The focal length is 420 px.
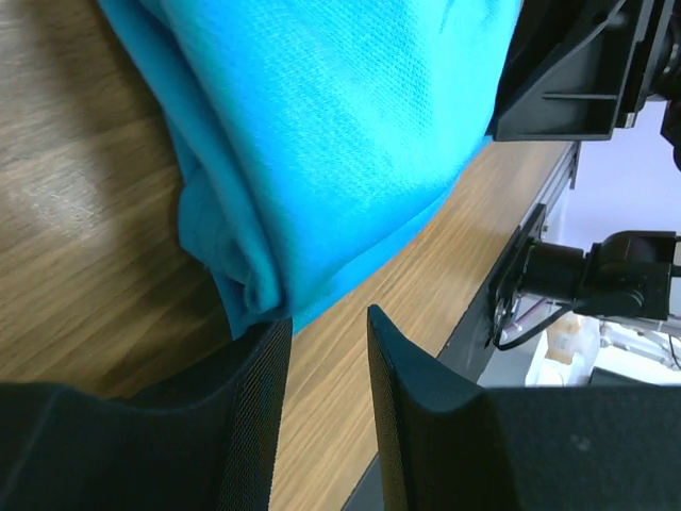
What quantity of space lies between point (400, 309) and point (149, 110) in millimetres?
181

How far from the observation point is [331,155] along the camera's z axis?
0.094 m

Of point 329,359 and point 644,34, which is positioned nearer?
point 329,359

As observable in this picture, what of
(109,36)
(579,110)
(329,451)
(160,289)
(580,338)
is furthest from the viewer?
(580,338)

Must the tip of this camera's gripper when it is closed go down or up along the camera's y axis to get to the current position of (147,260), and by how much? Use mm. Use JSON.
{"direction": "up", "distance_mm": 19}

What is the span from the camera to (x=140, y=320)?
0.109m

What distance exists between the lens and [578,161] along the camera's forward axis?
27.09 inches

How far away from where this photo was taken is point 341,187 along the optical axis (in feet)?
0.323

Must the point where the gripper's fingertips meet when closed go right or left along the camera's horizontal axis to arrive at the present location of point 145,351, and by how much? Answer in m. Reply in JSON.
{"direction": "left", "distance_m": 0.047}

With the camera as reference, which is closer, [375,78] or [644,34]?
[375,78]

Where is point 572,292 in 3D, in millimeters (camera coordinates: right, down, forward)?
(244, 34, 439)

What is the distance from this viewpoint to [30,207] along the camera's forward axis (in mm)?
83

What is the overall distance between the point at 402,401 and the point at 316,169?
5.3cm

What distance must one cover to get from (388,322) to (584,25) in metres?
0.204

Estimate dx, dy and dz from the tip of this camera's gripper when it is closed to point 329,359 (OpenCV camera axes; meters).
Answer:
(0.000, 0.027, 0.043)

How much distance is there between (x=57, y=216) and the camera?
0.286ft

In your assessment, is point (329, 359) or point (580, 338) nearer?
point (329, 359)

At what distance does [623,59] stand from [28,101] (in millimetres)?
269

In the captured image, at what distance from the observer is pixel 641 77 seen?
23.6 cm

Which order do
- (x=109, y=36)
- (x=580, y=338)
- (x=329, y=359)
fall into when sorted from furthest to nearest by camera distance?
(x=580, y=338) → (x=329, y=359) → (x=109, y=36)

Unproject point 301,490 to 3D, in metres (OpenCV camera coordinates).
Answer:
(-0.020, 0.111, 0.199)

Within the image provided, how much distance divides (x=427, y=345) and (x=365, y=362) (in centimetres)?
9.1

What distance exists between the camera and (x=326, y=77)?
0.089m

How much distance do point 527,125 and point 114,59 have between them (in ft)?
0.669

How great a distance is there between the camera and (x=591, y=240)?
0.745 m

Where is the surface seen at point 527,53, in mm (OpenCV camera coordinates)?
(108, -121, 242)

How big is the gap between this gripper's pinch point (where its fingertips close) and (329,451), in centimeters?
10.2
